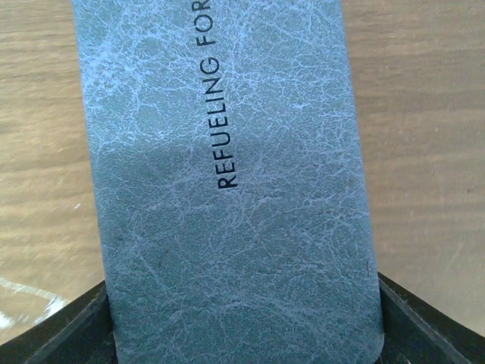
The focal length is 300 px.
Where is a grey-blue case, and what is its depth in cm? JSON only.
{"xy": [239, 258], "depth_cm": 6.8}
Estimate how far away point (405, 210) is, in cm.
10.7
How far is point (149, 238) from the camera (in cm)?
6.9
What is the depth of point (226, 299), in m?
0.068
